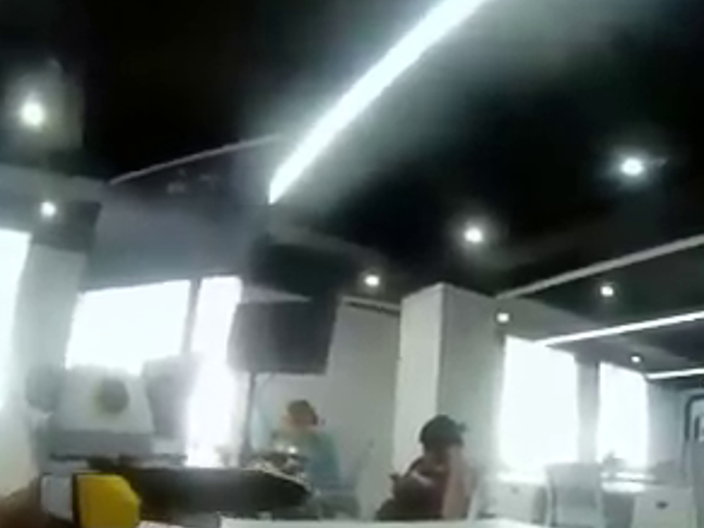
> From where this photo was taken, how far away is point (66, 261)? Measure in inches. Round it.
Looks like 170 in.
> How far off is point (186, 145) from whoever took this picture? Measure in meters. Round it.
Roughly 3.38 m.
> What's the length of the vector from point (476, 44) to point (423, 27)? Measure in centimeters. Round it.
69 cm or so.
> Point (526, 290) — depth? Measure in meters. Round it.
4.86 m, roughly.
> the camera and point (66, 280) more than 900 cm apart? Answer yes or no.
no
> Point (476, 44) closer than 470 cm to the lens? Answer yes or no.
yes
